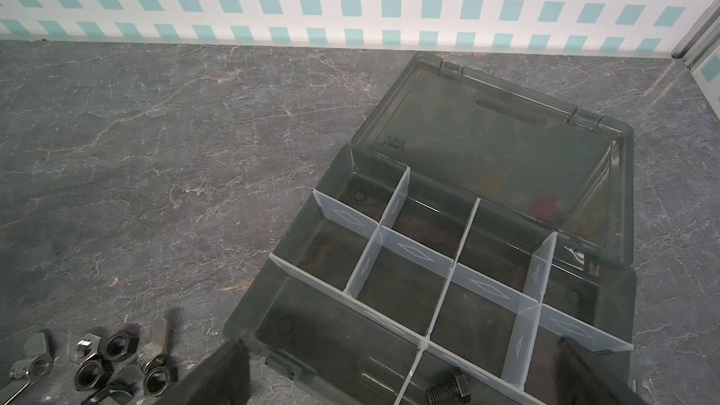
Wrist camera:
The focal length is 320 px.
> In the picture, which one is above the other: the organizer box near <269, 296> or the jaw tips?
the organizer box near <269, 296>
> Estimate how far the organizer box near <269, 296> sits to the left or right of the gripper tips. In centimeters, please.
12.5 cm to the left
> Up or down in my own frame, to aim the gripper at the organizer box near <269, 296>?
down
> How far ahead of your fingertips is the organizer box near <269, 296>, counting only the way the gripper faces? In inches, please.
6.2 in
